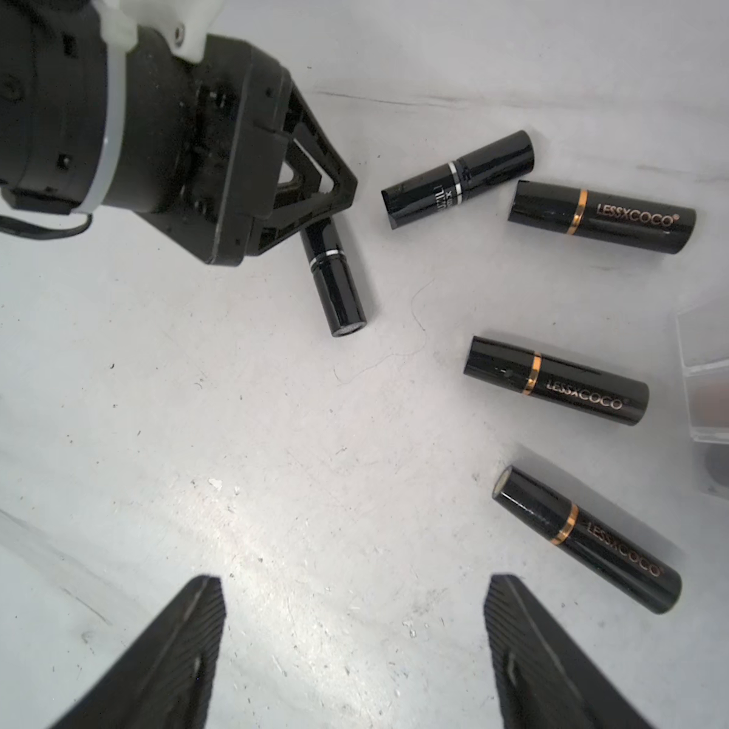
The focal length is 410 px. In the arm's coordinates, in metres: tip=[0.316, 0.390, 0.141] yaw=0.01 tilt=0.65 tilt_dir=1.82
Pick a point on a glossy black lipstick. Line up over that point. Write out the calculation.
Glossy black lipstick: pixel (562, 522)
Where the gripper would land: (396, 510)
Offset right in the image ≈ 0.075 m
Offset up in the image ≈ 0.001 m
Image right, in the arm's axes = (cos(yaw), sin(yaw)) = (cos(0.01), sin(0.01)) = (1.000, 0.010)
Image up, in the arm's axes = (-sin(yaw), cos(yaw)) = (-0.010, 1.000)
Move = offset right × image right + offset up × image up = 0.075 × (1.000, 0.010) + 0.001 × (-0.010, 1.000) = (0.075, 0.002) m
New position = tip + move = (0.316, 0.390) + (0.075, 0.002) = (0.391, 0.392) m
Length of the move = √(0.075² + 0.002²) = 0.075 m
Lined up before the move (within 0.02 m)? 0.075 ≥ 0.02, so no
